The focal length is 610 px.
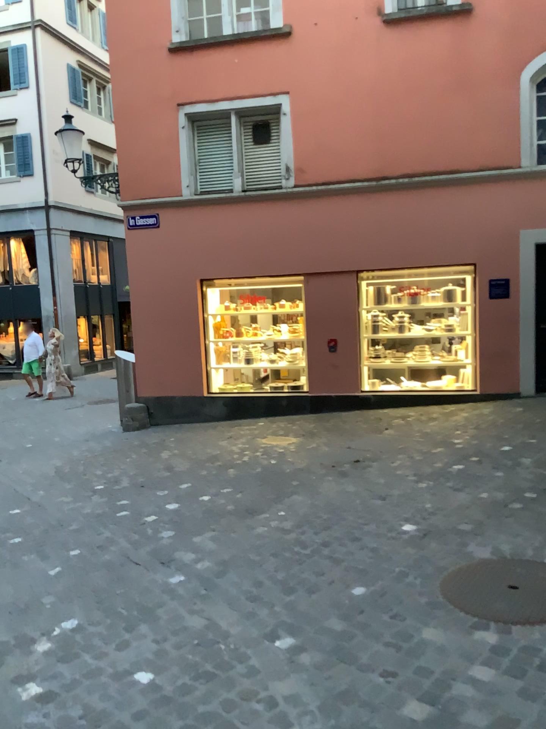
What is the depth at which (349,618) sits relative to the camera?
9.51 feet

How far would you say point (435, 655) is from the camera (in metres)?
2.53

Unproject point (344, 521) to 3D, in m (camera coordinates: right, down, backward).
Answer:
(0.51, 1.15, -4.25)

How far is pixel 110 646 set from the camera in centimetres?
282

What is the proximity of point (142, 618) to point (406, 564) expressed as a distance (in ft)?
4.86

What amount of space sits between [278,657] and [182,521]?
2.19 m

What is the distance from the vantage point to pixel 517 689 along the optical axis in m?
2.25

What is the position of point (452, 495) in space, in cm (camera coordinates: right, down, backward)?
(135, 104, -453)

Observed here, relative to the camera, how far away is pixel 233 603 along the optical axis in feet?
10.4

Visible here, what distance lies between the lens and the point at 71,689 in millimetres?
2488

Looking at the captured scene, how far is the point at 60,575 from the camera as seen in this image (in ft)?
12.4

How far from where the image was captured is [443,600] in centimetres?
299

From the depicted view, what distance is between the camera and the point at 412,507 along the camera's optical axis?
439 centimetres

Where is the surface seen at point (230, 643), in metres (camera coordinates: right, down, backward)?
(-0.19, 1.31, -2.76)
